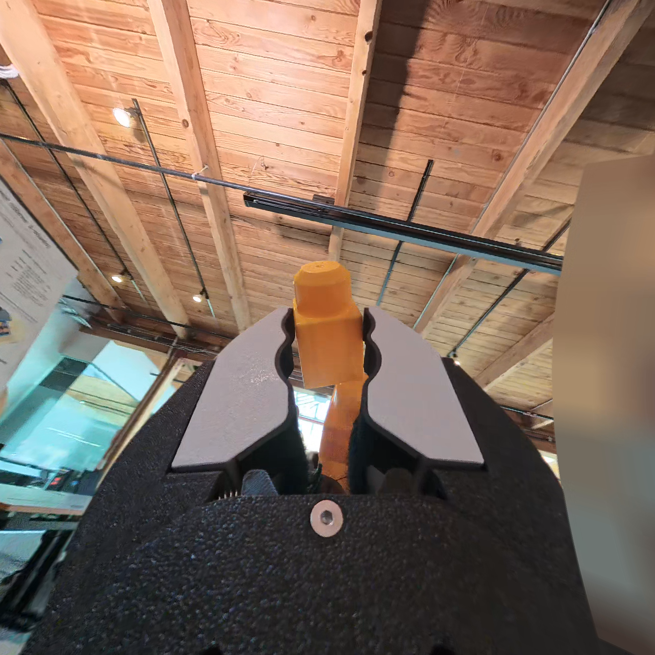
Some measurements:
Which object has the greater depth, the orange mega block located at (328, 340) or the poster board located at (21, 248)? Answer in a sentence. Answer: As for the orange mega block located at (328, 340) and the poster board located at (21, 248), the farther away is the poster board.
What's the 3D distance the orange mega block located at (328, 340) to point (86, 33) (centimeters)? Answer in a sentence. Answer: The 3D distance between the orange mega block located at (328, 340) and point (86, 33) comes to 339.0 cm.
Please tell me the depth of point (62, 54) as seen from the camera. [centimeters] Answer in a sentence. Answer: From where the picture was taken, point (62, 54) is about 216.5 cm away.
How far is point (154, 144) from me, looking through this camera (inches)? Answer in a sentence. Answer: The distance between the lens and point (154, 144) is 101.0 in.
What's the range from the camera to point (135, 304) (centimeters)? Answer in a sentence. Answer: Relative to the camera, point (135, 304) sits at a depth of 489.8 cm.
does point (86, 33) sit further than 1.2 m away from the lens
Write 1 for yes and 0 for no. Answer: 1
